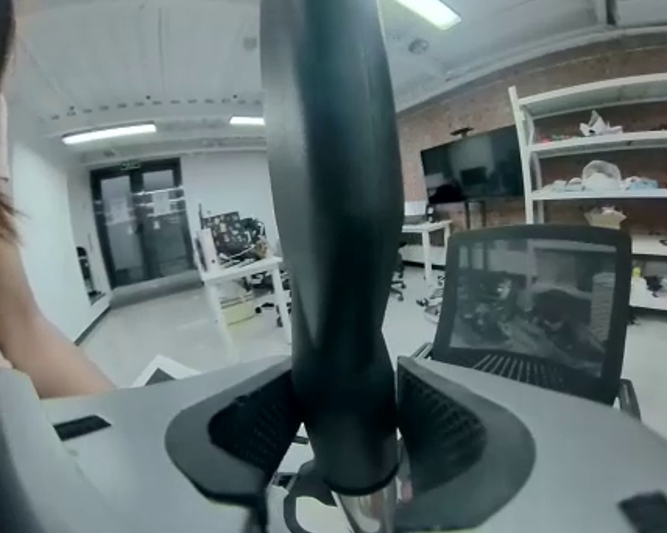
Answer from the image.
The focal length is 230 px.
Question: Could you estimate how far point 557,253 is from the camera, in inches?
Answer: Roughly 17.8 in.

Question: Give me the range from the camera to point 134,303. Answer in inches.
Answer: Roughly 159.1 in.

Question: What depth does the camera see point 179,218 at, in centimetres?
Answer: Roughly 458.7 cm.

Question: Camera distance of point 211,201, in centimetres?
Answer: Roughly 480.7 cm.

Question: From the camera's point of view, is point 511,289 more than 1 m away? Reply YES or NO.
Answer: NO.

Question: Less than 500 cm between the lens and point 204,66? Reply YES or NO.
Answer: YES.

